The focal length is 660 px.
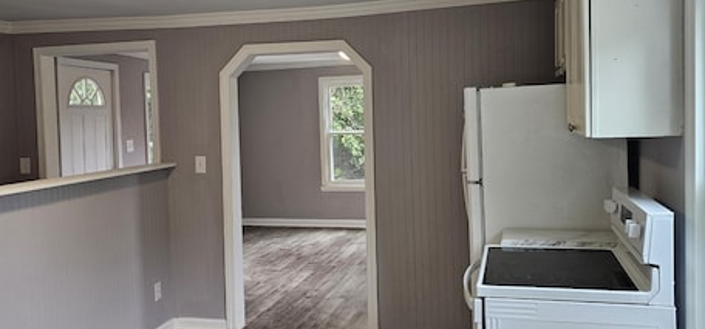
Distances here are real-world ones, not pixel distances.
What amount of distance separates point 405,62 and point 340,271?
2576 mm

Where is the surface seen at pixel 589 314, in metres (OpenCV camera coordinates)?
(0.75, 0.48, 2.16)

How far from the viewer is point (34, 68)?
428 cm

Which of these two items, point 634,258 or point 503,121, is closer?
point 634,258

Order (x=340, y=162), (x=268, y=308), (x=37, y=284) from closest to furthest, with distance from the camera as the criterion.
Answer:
1. (x=37, y=284)
2. (x=268, y=308)
3. (x=340, y=162)

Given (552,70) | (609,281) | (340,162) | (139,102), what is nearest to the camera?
(609,281)

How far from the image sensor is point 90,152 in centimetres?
535

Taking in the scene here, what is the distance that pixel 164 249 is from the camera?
13.8ft

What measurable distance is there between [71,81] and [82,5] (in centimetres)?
146

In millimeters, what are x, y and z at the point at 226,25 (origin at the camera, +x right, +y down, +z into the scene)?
(-794, -877, 4108)

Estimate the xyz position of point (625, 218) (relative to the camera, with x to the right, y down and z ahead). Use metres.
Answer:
(1.01, 0.20, 2.50)

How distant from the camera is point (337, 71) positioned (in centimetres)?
796

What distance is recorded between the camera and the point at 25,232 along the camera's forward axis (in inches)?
116

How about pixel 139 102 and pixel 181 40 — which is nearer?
pixel 181 40

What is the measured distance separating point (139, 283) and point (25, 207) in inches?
44.8

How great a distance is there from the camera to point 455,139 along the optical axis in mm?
3856

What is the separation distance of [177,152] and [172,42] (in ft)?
2.32

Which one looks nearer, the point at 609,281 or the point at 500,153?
the point at 609,281

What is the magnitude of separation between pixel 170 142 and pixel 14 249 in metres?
1.51

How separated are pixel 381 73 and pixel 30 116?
239 centimetres

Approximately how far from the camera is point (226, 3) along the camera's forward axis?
12.3ft

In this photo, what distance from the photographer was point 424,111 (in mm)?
3889

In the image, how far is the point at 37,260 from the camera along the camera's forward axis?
303cm
